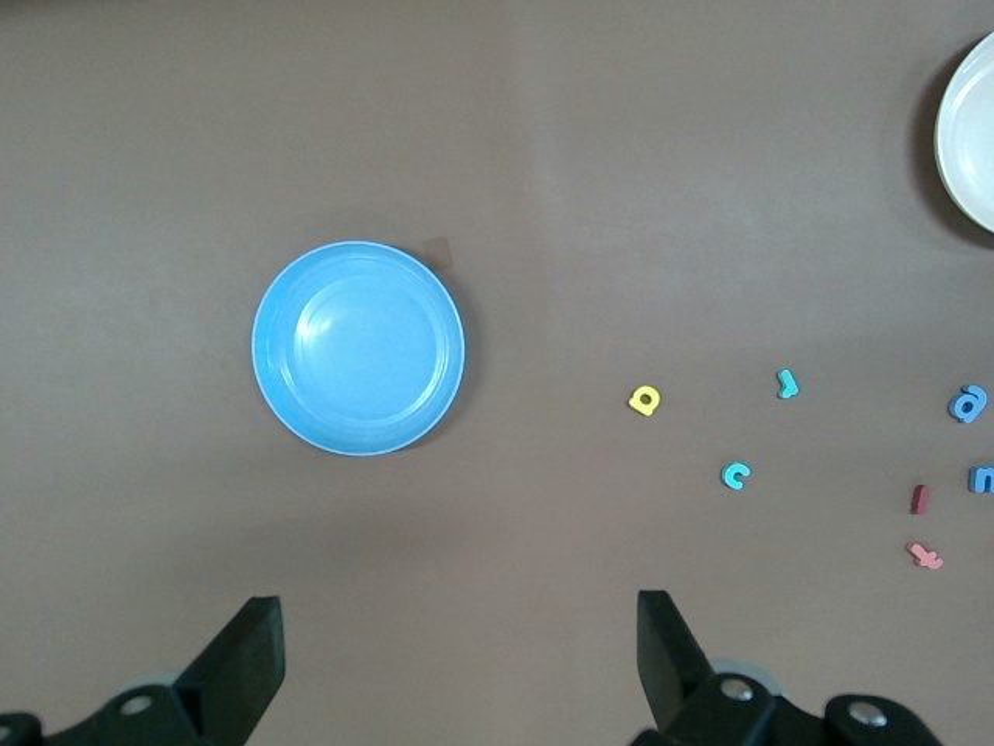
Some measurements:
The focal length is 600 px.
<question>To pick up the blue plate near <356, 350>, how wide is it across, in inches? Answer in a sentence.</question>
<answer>The blue plate near <356, 350> measures 7.8 inches across.</answer>
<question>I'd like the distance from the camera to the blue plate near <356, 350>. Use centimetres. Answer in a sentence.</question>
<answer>The blue plate near <356, 350> appears at a camera distance of 57.5 centimetres.</answer>
